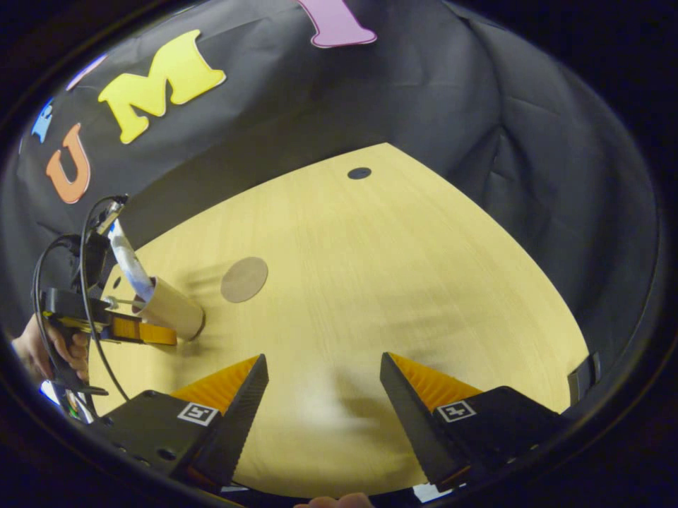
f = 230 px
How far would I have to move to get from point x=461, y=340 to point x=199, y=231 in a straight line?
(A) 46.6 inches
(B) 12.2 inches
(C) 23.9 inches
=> C
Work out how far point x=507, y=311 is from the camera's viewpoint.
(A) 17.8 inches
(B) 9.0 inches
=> B
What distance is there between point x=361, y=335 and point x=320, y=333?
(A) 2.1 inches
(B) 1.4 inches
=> A
